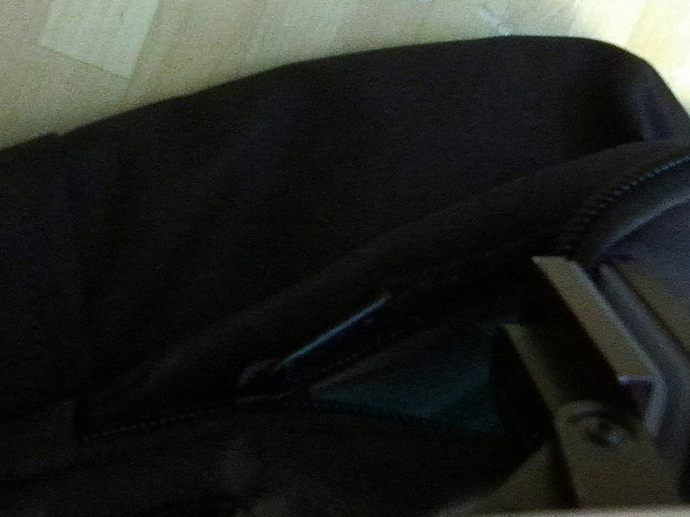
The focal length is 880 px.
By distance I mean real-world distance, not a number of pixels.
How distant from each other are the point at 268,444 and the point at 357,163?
0.102 metres

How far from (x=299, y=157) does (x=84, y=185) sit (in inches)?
2.46

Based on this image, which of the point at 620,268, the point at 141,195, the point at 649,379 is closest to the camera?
the point at 649,379

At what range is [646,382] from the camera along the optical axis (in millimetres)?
125

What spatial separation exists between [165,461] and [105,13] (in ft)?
0.402

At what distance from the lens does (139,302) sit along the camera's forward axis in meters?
0.237

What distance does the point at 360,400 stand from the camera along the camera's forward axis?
19.3 centimetres

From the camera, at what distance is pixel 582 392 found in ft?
0.440

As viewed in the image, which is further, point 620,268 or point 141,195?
point 141,195

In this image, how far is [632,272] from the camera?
15.3 cm

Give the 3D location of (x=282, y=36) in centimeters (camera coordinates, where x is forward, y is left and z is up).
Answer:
(26.2, 1.9, 6.6)

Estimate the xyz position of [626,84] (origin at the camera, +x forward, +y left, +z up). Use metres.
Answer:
(0.300, -0.089, 0.056)

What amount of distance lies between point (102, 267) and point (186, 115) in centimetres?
5.0

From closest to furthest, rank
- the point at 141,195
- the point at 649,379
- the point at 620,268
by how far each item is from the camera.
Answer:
the point at 649,379, the point at 620,268, the point at 141,195

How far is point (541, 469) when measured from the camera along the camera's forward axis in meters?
0.119

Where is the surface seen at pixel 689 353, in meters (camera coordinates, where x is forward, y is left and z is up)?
(0.132, -0.048, -0.013)

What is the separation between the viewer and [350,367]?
0.634ft

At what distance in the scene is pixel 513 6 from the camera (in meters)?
0.301

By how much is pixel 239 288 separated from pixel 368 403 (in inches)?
2.66

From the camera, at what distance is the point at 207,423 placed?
18.9 cm

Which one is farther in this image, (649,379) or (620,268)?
(620,268)
